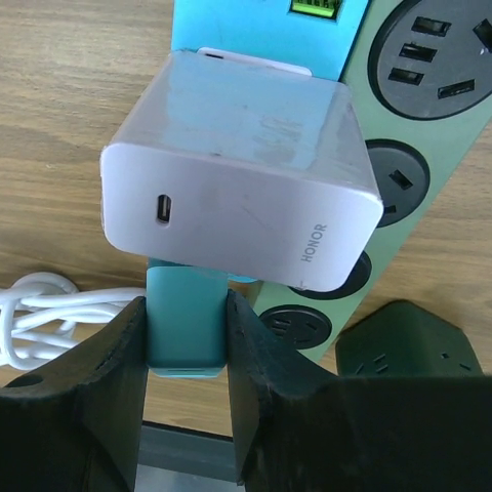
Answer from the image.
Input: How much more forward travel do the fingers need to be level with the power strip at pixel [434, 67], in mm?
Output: about 28 millimeters
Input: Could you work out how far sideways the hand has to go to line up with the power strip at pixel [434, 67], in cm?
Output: right 6.9 centimeters
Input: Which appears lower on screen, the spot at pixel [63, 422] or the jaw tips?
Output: the spot at pixel [63, 422]
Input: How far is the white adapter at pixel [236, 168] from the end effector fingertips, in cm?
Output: about 7.9 centimeters
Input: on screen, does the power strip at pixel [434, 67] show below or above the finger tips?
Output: above
